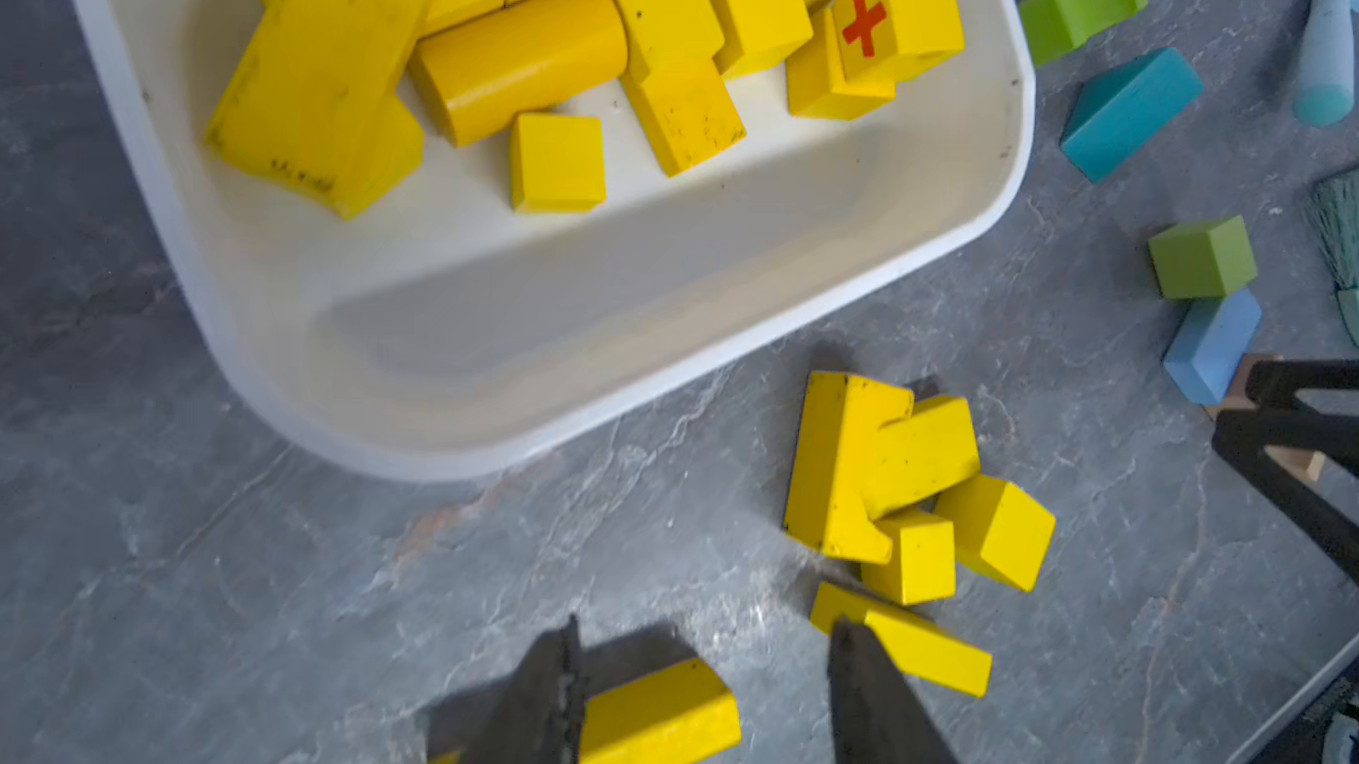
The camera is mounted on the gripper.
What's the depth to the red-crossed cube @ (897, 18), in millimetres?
about 215 millimetres
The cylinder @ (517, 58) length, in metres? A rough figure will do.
about 0.06 metres
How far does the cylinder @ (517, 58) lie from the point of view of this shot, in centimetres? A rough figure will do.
about 20 centimetres
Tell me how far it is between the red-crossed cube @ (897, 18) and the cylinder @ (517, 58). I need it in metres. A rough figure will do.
about 0.12 metres
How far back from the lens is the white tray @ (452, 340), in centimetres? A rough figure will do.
about 21 centimetres
